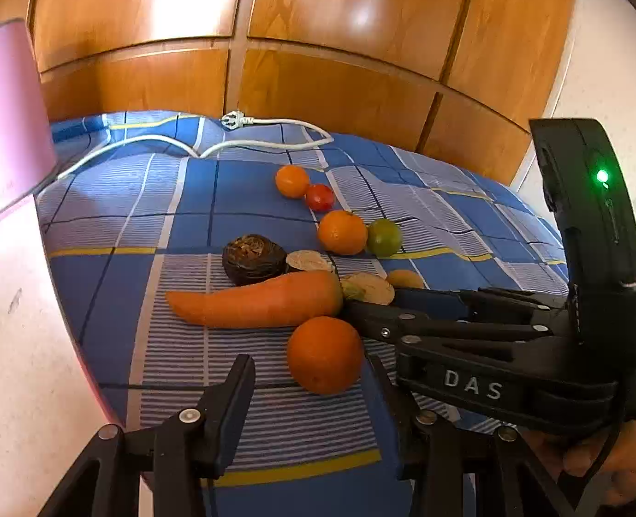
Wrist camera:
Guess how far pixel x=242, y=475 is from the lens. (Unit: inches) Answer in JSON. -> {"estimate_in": 3.7}
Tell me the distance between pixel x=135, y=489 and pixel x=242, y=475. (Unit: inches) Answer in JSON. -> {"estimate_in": 2.2}
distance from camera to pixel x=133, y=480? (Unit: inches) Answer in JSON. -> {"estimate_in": 2.0}
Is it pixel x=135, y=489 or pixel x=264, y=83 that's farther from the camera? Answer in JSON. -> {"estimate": "pixel x=264, y=83"}
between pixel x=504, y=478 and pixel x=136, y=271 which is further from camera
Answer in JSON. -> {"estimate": "pixel x=136, y=271"}
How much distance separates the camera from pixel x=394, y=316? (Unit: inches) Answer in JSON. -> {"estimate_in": 5.0}
